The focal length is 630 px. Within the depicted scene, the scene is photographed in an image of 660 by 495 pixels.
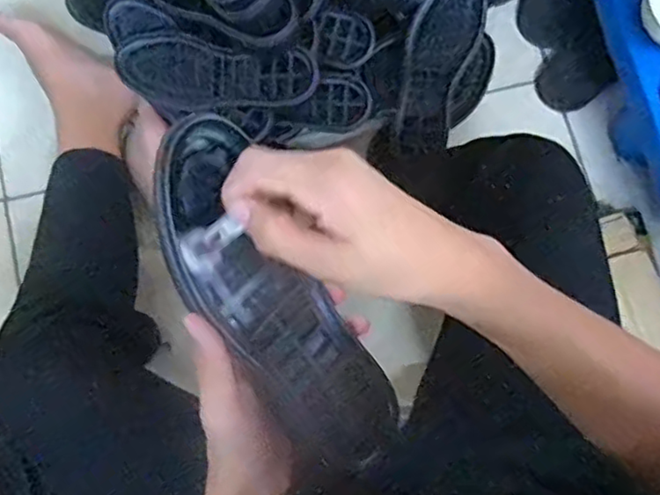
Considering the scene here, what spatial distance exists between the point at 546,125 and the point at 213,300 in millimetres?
731

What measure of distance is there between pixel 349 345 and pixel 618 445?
0.168 m

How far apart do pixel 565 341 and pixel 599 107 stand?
0.688 metres

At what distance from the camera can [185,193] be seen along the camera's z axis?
361 mm

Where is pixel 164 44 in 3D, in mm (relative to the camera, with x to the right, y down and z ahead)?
(-209, -254, 778)

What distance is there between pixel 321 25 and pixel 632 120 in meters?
0.421

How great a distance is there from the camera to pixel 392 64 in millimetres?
829

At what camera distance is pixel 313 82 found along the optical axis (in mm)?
771

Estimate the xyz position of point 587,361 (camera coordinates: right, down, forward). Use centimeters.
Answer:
(14.0, 6.3, 36.3)

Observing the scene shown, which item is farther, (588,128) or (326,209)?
(588,128)

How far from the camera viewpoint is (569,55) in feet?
3.180

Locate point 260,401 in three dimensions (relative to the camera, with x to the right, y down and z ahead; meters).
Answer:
(-0.044, 0.096, 0.391)

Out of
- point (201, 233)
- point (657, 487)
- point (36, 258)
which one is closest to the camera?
point (201, 233)

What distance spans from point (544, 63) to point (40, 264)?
30.25 inches

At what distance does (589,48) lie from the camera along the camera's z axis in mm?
958

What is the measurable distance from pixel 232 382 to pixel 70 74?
24.91 inches

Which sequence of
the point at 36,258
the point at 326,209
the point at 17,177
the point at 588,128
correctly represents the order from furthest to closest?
the point at 588,128 > the point at 17,177 > the point at 36,258 > the point at 326,209

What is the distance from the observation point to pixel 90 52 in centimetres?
89.1

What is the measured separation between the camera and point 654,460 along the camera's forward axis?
0.384 metres

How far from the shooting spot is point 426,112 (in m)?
0.836

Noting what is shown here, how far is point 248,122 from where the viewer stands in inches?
31.80

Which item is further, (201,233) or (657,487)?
(657,487)

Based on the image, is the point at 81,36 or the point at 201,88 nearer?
the point at 201,88
